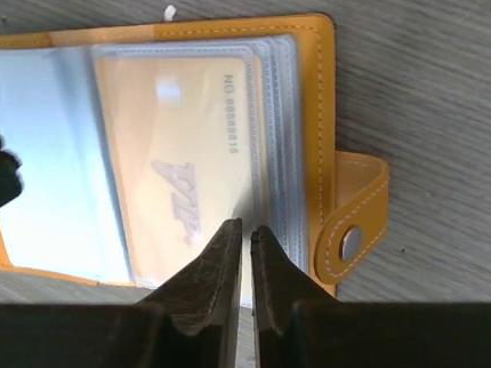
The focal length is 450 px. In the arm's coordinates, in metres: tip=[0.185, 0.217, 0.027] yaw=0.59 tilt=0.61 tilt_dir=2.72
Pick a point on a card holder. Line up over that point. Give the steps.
Card holder: pixel (346, 185)
Spot straight below the gripper: (246, 232)
Gap right in the image: about 0.031 m
Gap up in the image: about 0.019 m
Image right, in the arm's axes = (cos(yaw), sin(yaw)) = (cos(0.59), sin(0.59)) = (0.831, 0.556)
Image up, in the arm's axes = (-sin(yaw), cos(yaw)) = (-0.556, 0.831)
Move = gap right * image right + gap up * image up = 0.031 * (0.831, 0.556) + 0.019 * (-0.556, 0.831) = (0.015, 0.033) m
Goal = tip + move = (0.185, 0.217) + (0.015, 0.033) = (0.200, 0.250) m
Length of the move = sqrt(0.015^2 + 0.033^2) = 0.036 m
Lined up to begin with (within 0.02 m)? 0.036 >= 0.02, so no
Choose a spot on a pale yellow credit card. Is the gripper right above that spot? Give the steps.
Pale yellow credit card: pixel (176, 111)
Spot straight below the gripper: (246, 232)
Gap right in the image: about -0.023 m
Gap up in the image: about 0.041 m
Image right, in the arm's axes = (cos(yaw), sin(yaw)) = (cos(0.59), sin(0.59)) = (0.831, 0.556)
Image up, in the arm's axes = (-sin(yaw), cos(yaw)) = (-0.556, 0.831)
Move = gap right * image right + gap up * image up = -0.023 * (0.831, 0.556) + 0.041 * (-0.556, 0.831) = (-0.042, 0.021) m
Goal = tip + move = (0.185, 0.217) + (-0.042, 0.021) = (0.143, 0.238) m
Length of the move = sqrt((-0.042)^2 + 0.021^2) = 0.047 m
Lined up (within 0.02 m)? 0.047 >= 0.02, so no
